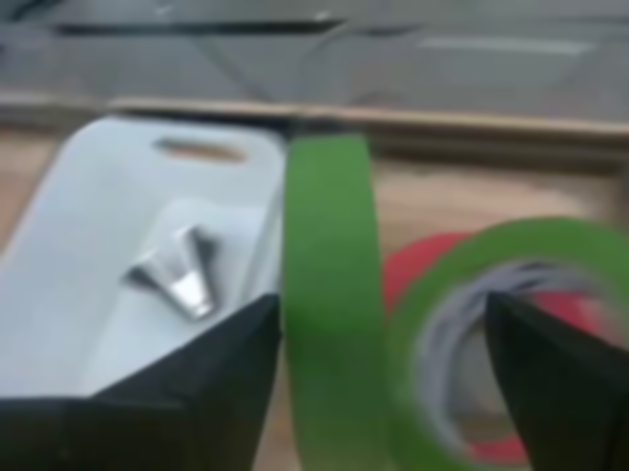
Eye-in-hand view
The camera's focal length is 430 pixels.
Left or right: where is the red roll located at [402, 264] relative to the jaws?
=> right
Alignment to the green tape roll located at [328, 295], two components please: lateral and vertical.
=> left: 1.4 cm and up: 0.9 cm
